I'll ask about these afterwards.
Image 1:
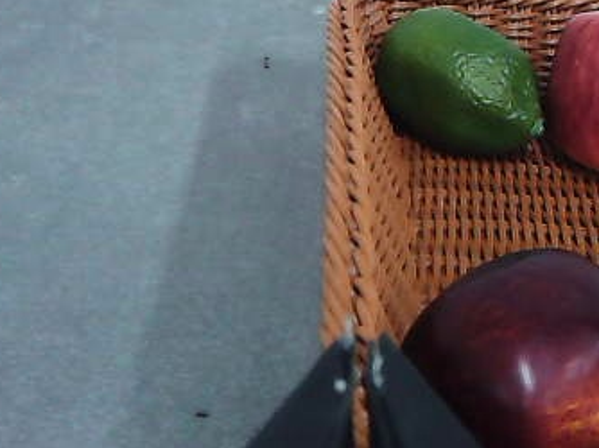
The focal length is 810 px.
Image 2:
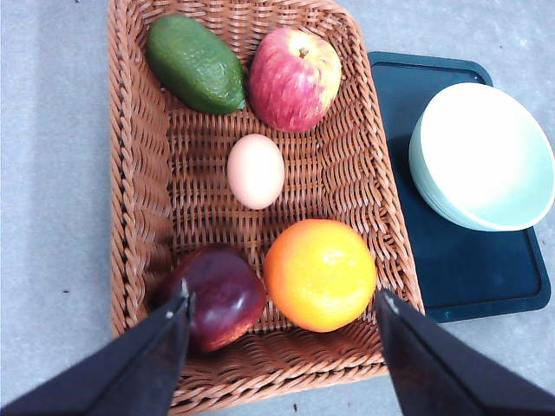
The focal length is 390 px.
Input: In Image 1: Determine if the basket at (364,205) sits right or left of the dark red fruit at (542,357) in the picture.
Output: left
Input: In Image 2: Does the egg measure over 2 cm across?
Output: yes
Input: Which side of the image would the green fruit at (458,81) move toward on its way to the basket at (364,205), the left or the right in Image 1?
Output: left
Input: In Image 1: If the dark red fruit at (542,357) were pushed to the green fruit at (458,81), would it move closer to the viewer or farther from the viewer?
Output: farther
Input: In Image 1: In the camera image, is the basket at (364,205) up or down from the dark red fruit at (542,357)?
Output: up
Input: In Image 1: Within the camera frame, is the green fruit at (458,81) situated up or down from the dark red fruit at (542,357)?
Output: up
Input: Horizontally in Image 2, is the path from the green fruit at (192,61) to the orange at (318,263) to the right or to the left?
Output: right
